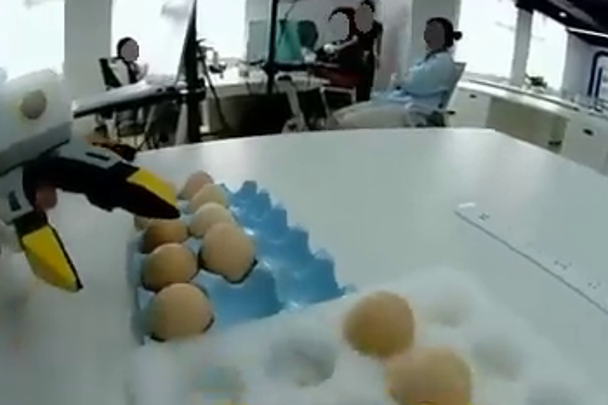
The width of the tan egg near [379, 329] is 4 centimetres.
The distance from the camera to the blue scalloped egg tray near [290, 277] is 27 centimetres.
